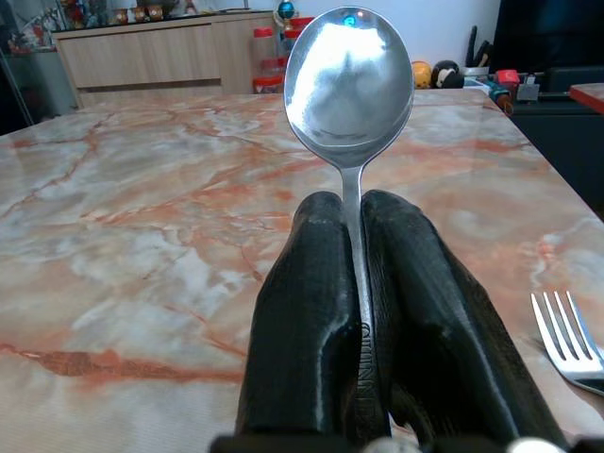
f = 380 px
Of point (361, 67) and point (40, 239), the one nearer the lens is point (361, 67).
Point (225, 369) has a depth from the camera of twenty-one centimetres.
Measured from the camera, point (503, 77) sits behind the steel spoon seen at (349, 86) by one hundred nineteen centimetres.
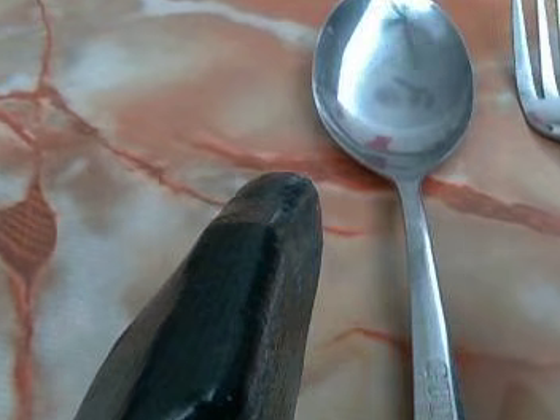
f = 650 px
Of point (258, 245) and point (134, 210), the one nearer the lens is point (258, 245).
Point (13, 50) has a depth from the camera of twenty centimetres.
Measured from the camera, point (385, 118) sits behind point (180, 277) by eight centimetres.
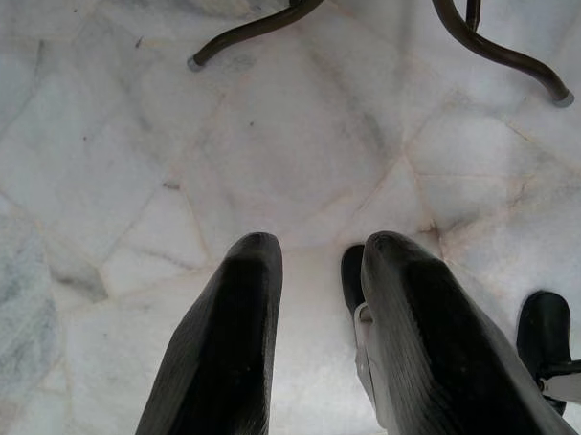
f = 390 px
The marble floor seen at (274, 152) has a depth from the camera of seventy centimetres.
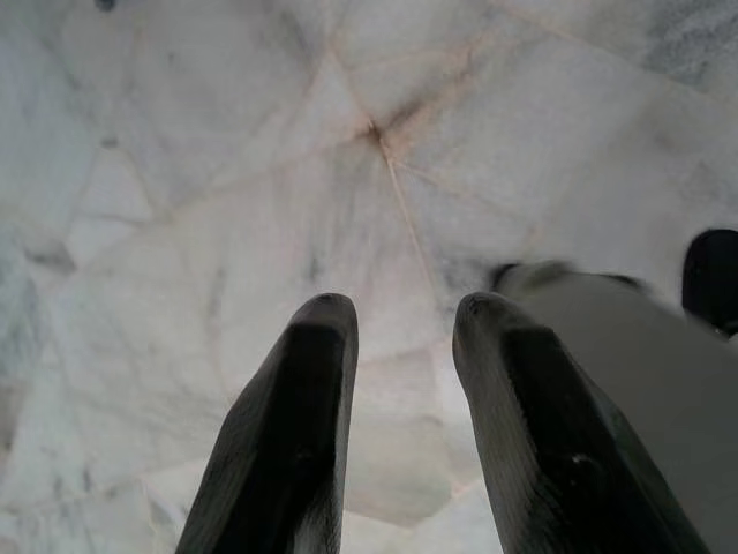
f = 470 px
The pale marble floor seen at (209, 173) has a depth from the camera of seventy-five centimetres.
